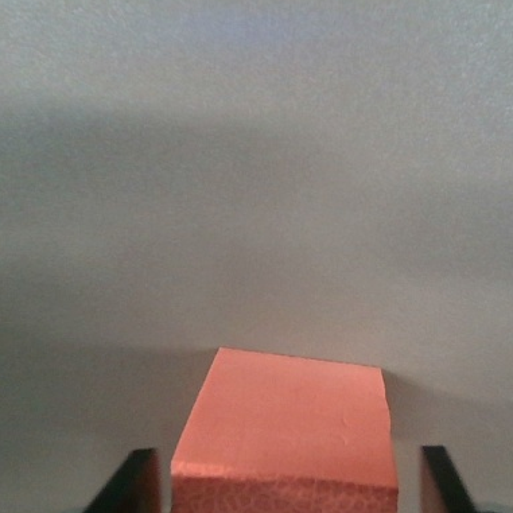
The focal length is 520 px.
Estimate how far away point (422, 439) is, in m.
0.198
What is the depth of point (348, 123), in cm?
16.3
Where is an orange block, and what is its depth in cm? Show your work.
Location: (284, 463)
Edge pixels: (171, 468), (396, 479)
Size in the image = √((396 − 171)² + (479 − 468)²) = 225 px
Physical size ≈ 5.6 cm
Distance from the camera = focal length × physical size / size in the image = 520 × 5.6 / 225 = 12.9 cm
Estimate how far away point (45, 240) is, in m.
0.176
